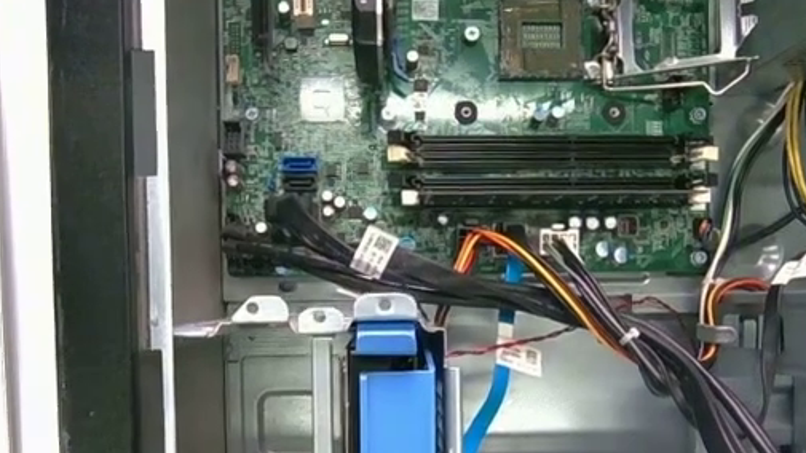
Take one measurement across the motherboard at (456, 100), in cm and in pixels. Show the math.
Physical size ~ 24.6 cm
Edge pixels: (222, 100), (709, 100)
Apparent size = 709 - 222 = 487 px
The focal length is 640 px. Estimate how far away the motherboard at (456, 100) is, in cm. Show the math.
Distance = focal length * physical size / apparent size = 640 * 24.6 / 487 = 32.3 cm
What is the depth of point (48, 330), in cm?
15.8
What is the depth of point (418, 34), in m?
0.316
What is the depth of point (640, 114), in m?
0.321
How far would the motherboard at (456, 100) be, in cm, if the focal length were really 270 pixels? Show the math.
Distance = focal length * physical size / apparent size = 270 * 24.6 / 487 = 13.6 cm
